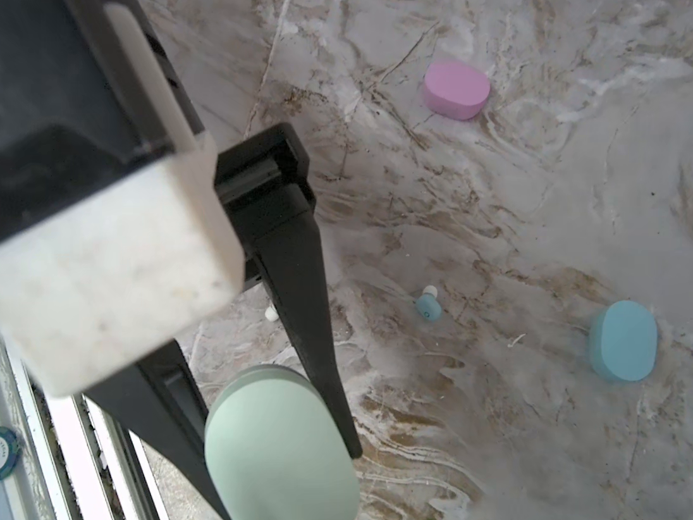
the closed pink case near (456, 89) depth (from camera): 0.382 meters
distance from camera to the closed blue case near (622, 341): 0.323 meters
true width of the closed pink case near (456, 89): 0.059 meters
